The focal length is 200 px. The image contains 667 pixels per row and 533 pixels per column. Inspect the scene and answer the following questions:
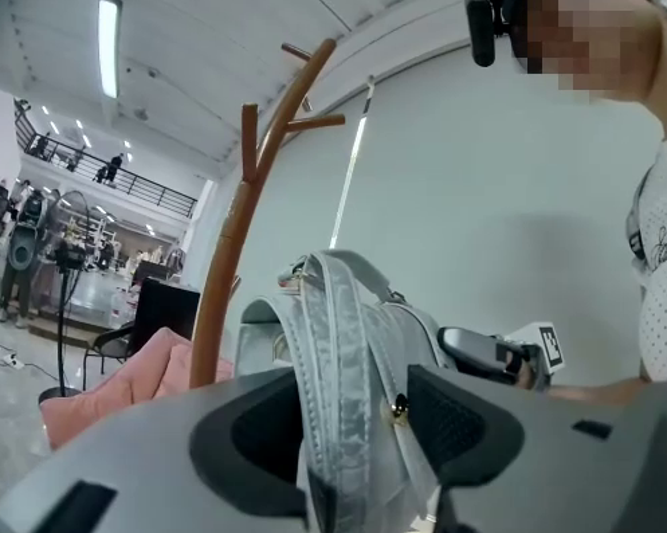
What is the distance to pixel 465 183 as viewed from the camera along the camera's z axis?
52.3cm

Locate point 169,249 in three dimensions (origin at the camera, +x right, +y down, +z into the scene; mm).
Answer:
(-5176, -560, 5592)

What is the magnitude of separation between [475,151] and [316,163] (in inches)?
38.01

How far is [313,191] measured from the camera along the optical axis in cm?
114.5

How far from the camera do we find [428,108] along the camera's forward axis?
2.316 feet

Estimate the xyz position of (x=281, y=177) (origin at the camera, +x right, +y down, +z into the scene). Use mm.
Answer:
(-443, -734, 1609)

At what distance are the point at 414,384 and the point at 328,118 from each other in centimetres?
34.7

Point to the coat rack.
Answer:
[234, 243]

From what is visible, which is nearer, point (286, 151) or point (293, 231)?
point (293, 231)

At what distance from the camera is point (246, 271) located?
5.048 ft

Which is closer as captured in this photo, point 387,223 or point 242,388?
point 242,388

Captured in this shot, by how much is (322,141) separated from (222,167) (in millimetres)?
2326

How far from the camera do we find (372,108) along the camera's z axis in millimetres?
998

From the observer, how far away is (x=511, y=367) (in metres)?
0.157

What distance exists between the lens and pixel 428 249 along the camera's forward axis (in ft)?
1.824

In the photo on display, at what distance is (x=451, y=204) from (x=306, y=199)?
0.842 meters

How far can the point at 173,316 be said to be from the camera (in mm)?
1174

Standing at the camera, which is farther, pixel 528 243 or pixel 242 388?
pixel 528 243
